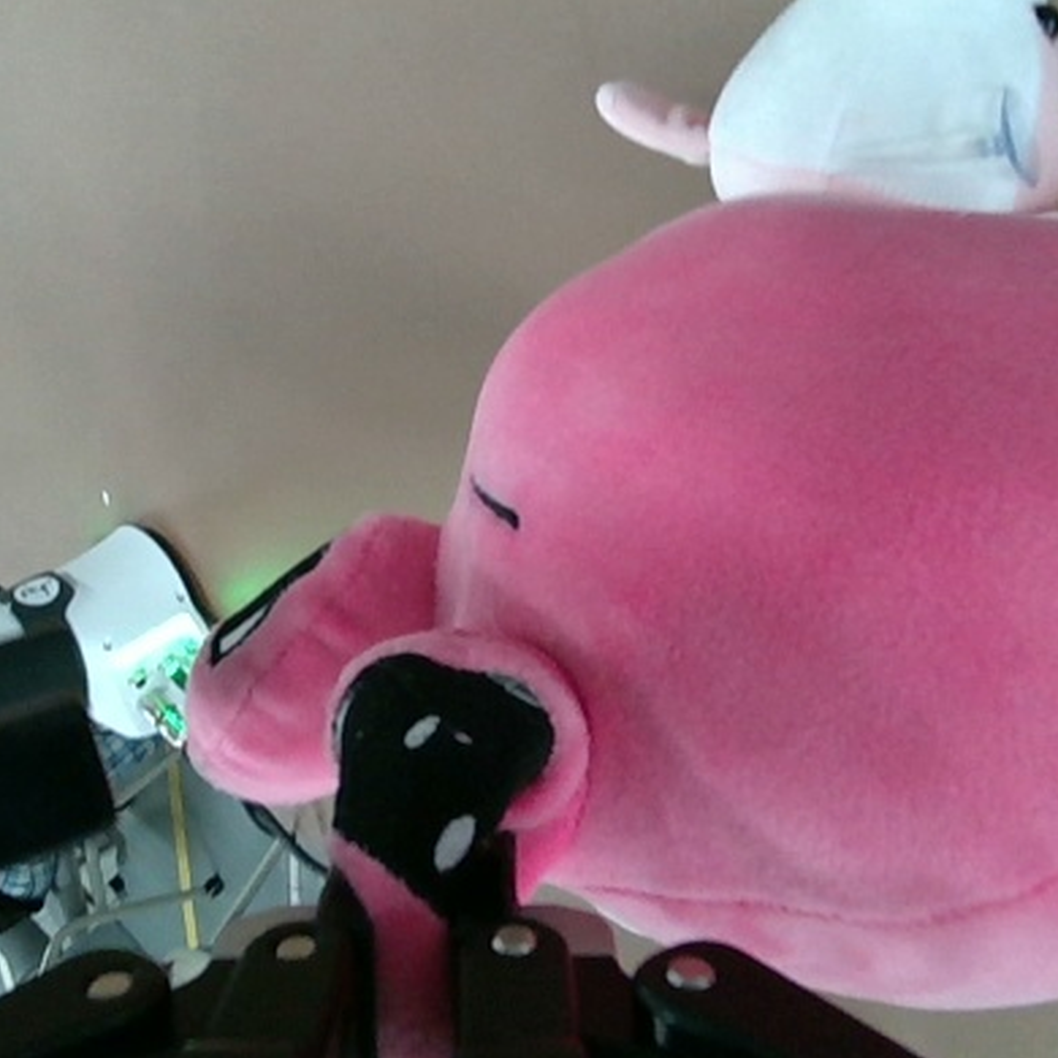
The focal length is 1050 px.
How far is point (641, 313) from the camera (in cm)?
18.6
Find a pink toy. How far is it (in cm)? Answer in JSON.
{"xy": [883, 600], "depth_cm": 15.7}
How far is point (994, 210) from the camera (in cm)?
28.5
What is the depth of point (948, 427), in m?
0.161
